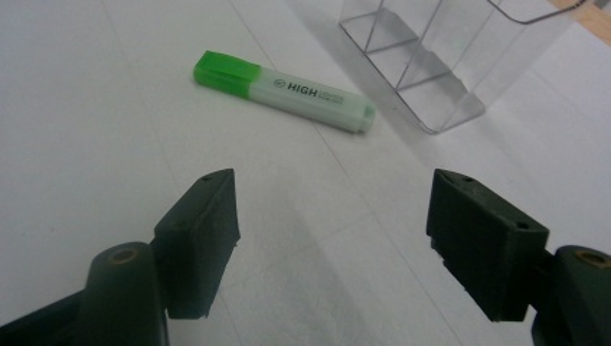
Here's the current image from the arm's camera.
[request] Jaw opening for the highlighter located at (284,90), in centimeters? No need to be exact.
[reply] 2
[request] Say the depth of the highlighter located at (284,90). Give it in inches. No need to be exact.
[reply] 8
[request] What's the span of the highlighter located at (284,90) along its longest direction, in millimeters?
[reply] 120
